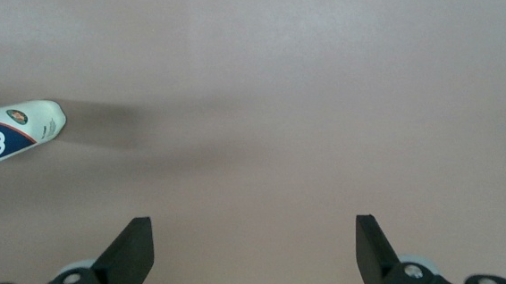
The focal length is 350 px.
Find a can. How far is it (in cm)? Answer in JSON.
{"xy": [21, 131], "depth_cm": 47.5}
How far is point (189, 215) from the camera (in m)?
0.65
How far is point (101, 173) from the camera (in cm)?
62.3
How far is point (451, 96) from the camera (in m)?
0.65
